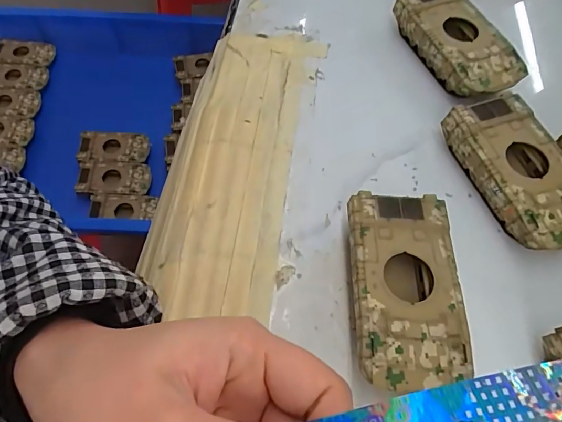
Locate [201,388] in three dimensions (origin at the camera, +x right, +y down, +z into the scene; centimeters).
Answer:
(-2.9, 6.3, 14.5)

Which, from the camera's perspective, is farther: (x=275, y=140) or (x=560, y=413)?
(x=275, y=140)

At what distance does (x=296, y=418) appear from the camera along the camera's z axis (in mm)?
146

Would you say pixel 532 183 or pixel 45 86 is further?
pixel 45 86

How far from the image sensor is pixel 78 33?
604 millimetres

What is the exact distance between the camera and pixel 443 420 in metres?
0.13

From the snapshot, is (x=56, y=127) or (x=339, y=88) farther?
(x=56, y=127)

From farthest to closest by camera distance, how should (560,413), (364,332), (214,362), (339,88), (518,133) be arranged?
1. (339,88)
2. (518,133)
3. (364,332)
4. (214,362)
5. (560,413)

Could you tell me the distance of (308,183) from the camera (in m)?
0.26

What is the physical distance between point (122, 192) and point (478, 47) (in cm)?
43.4

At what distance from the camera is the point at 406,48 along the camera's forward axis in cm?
31.1

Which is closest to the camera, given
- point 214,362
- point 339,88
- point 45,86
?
point 214,362

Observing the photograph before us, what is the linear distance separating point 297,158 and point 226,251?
3.13 inches

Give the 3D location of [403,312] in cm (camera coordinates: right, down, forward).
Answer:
(5.7, 4.7, 20.0)

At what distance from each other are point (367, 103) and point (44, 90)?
534mm

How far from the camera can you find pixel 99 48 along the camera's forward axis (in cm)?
62.1

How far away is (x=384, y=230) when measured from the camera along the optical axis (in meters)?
0.22

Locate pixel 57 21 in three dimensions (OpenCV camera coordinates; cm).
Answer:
(-34.6, -29.4, 59.0)

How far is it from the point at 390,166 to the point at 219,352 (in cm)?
16.8

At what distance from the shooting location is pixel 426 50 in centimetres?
29.1

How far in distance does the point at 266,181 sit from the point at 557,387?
0.545 feet

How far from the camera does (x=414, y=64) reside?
306mm

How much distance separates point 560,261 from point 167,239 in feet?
0.74
